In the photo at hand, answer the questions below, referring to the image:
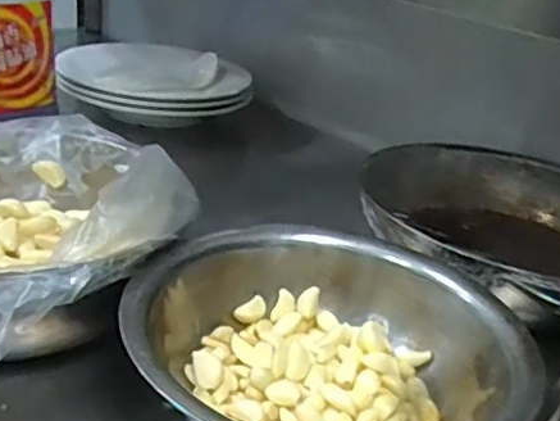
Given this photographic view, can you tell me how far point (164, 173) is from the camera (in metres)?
0.61

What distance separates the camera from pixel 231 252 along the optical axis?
1.963 feet

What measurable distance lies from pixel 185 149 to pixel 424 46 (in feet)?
1.56

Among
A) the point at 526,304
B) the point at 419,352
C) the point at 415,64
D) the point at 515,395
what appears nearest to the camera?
the point at 515,395

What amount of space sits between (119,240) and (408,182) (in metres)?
0.40

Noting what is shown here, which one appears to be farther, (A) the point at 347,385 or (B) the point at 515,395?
(A) the point at 347,385

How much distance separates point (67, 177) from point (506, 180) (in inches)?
18.52

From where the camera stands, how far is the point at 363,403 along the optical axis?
19.97 inches

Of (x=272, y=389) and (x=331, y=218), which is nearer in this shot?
(x=272, y=389)

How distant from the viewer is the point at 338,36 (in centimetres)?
132.9

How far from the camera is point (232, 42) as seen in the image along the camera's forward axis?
134.4 centimetres

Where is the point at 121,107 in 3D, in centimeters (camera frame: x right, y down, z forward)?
(-24.2, -15.6, 109.0)

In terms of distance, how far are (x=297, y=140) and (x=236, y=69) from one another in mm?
156

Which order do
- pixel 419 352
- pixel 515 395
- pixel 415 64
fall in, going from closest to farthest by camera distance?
1. pixel 515 395
2. pixel 419 352
3. pixel 415 64

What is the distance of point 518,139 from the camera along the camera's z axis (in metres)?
1.12

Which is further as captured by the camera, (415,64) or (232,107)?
(415,64)

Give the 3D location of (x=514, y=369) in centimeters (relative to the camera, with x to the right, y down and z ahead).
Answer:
(15.6, 10.6, 47.5)

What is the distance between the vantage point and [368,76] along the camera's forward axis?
1.33 metres

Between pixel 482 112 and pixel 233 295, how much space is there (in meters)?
0.67

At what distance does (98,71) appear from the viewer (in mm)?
1151

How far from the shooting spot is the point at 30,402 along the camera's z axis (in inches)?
19.84

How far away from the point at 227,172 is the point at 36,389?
71.9 centimetres

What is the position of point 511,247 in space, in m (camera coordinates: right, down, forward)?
(0.249, 0.039, 0.771)
